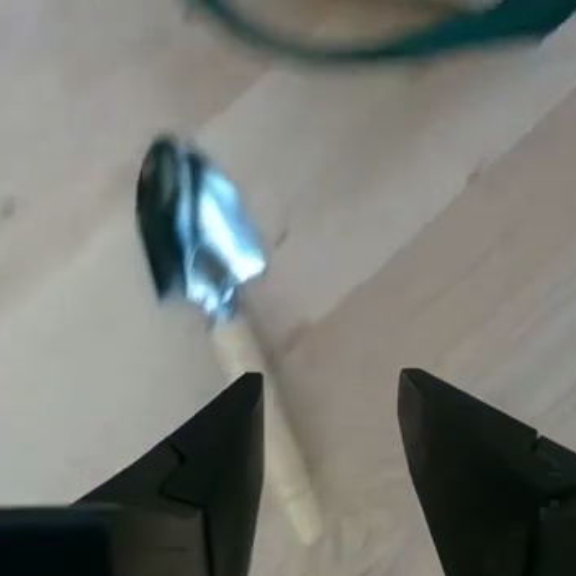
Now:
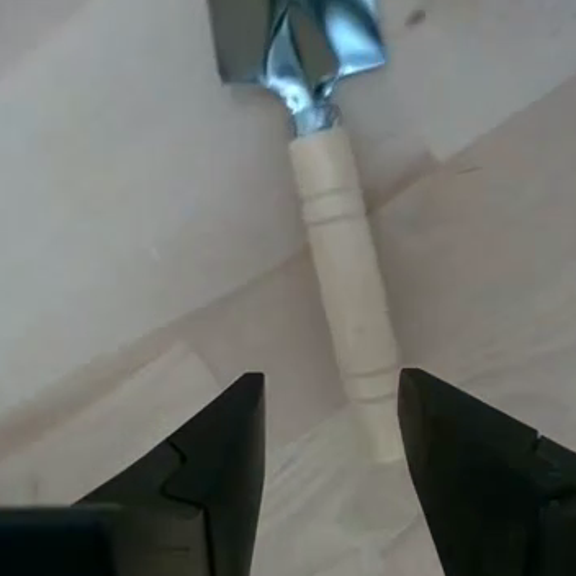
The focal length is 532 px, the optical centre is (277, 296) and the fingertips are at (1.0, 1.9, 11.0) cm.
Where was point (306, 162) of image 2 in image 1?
[221, 344]
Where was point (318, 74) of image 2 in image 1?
[222, 281]
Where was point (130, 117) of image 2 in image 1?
[99, 334]
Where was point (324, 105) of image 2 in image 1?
[229, 303]
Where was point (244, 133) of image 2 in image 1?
[175, 339]
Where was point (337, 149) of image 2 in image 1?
[242, 332]
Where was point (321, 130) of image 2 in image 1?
[229, 322]
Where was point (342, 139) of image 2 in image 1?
[245, 326]
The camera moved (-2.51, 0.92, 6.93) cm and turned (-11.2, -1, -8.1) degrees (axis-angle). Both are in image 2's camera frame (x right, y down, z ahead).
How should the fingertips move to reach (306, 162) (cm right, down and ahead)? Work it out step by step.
Same point in image 1: (221, 344)
Lens distortion: small
With the camera's turn undone = (221, 344) rotated by (11.2, 1, 8.1) degrees = (231, 232)
Shift in x = 231 - 306 = -75 px
Pixels from centre = 231 - 277 = -46 px
Depth = (focal length * move right - pixels from centre * move ahead) / shift = (532 * (-2.51) - (-46) * 6.93) / (-75) = (-1335.32 - (-318.78)) / (-75) = -1016.54 / (-75) = 13.6 cm
Right of the camera = (x - centre x) * depth / focal length = (306 - 277) * 13.6 / 532 = 0.7 cm
Down from the camera = (y - centre y) * depth / focal length = (162 - 296) * 13.6 / 532 = -3.4 cm
Offset = (right, down, depth) - fingertips = (0.7, -3.4, 13.6) - (1.0, 1.9, 11.0) = (-0.3, -5.3, 2.6) cm
Would the fingertips close on that exact spot? no
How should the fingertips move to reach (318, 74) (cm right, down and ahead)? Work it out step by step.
Same point in image 1: (222, 281)
Lens distortion: small
With the camera's turn undone = (222, 281) rotated by (11.2, 1, 8.1) degrees = (240, 168)
Shift in y = 168 - 74 = 94 px
Pixels from centre = 168 - 296 = -128 px
Depth = (focal length * move down - pixels from centre * move ahead) / shift = (532 * 0.92 - (-128) * 6.93) / 94 = (489.44 - (-887.04)) / 94 = 1376.48 / 94 = 14.6 cm
Right of the camera = (x - centre x) * depth / focal length = (318 - 277) * 14.6 / 532 = 1.1 cm
Down from the camera = (y - centre y) * depth / focal length = (74 - 296) * 14.6 / 532 = -6.1 cm
Offset = (right, down, depth) - fingertips = (1.1, -6.1, 14.6) - (1.0, 1.9, 11.0) = (0.1, -8.0, 3.6) cm
Would the fingertips close on that exact spot? no
